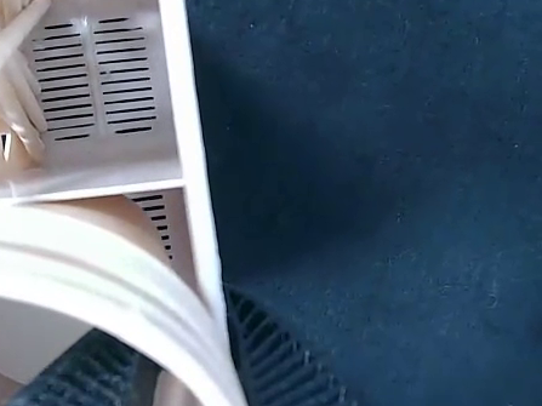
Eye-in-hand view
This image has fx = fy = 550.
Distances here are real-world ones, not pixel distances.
**Question:** Distance of the spot at pixel (312, 81) relative to the spot at pixel (210, 169)?
**Answer:** approximately 0.056 m

**Question:** How far is the spot at pixel (312, 81) from me, looking through this camera?
**Answer:** approximately 0.230 m

**Question:** How far is the spot at pixel (210, 169) from where the picture was taken?
**Answer:** approximately 0.236 m

**Question:** What's the camera's distance to the spot at pixel (303, 6)?
**Answer:** approximately 0.224 m

**Question:** Estimate how far from the lens the spot at pixel (376, 124) is.
**Answer:** approximately 0.236 m

**Question:** Tell me the distance between the camera and the spot at pixel (532, 113).
**Answer:** approximately 0.238 m

**Question:** How much distance lies between the spot at pixel (75, 127) and the spot at pixel (532, 113), point to point?
**Answer:** approximately 0.187 m

